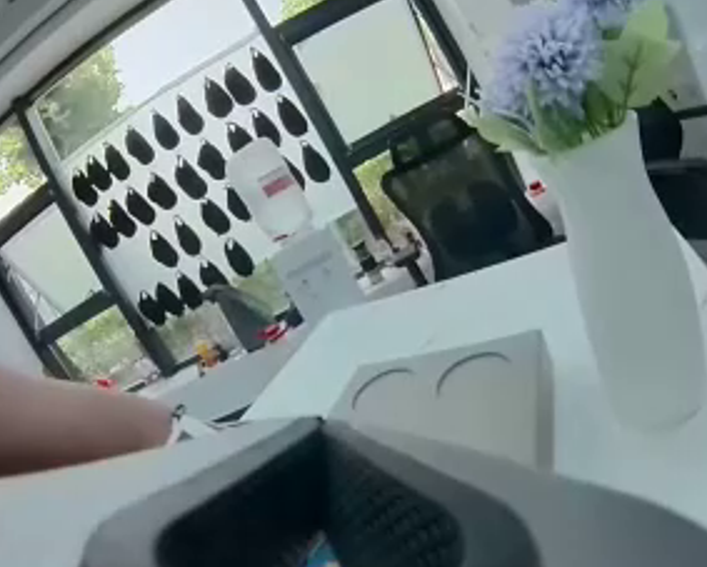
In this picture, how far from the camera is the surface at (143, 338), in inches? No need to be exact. About 92 in.
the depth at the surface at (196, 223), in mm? About 2228 mm.
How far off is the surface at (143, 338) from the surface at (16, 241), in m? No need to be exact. About 1.24 m.
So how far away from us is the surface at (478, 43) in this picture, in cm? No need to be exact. About 171 cm.
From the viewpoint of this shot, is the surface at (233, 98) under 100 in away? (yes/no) Yes.
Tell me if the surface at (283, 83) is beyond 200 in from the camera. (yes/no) No.
